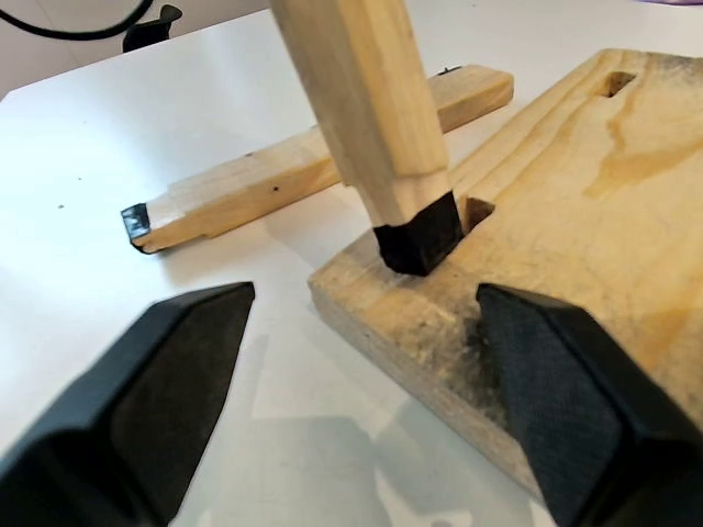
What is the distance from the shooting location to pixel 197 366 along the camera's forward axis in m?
0.072

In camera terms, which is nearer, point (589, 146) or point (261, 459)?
point (261, 459)

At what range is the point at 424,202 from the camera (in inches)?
4.05

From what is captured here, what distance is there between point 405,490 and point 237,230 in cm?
15.4

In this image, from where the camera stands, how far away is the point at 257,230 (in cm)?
18.8

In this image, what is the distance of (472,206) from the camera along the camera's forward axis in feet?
0.448

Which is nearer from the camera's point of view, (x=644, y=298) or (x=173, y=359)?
(x=173, y=359)

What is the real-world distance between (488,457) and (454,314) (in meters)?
0.043

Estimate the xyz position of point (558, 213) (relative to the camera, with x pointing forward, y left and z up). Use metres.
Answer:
(0.121, -0.073, 0.024)

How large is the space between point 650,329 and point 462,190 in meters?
0.079

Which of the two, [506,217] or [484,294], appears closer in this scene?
[484,294]

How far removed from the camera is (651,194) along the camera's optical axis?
119 millimetres

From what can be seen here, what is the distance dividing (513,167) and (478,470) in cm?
11.8

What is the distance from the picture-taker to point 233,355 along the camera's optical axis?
0.291ft

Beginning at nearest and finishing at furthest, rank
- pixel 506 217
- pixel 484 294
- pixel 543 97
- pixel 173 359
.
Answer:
pixel 173 359, pixel 484 294, pixel 506 217, pixel 543 97

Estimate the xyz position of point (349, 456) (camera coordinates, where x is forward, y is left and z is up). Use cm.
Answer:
(10.5, 0.2, -5.6)

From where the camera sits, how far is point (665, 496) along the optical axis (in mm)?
48

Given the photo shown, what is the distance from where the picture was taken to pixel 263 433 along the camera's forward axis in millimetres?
113

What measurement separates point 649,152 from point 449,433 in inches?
5.46

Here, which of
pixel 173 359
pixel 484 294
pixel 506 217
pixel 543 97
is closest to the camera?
pixel 173 359

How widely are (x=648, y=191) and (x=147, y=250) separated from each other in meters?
0.225

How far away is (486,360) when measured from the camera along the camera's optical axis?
0.303 feet

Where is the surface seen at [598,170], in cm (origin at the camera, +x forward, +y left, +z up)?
(13.2, -9.6, 4.3)
